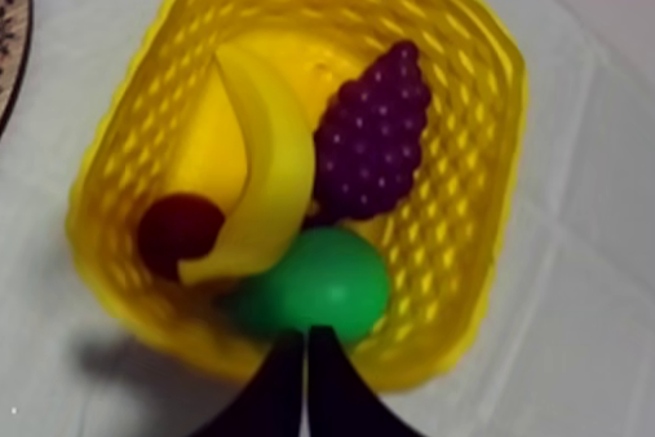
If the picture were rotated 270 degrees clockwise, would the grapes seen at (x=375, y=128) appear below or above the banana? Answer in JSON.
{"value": "above"}
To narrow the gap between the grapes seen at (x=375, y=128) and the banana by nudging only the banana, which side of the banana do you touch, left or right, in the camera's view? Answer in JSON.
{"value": "left"}
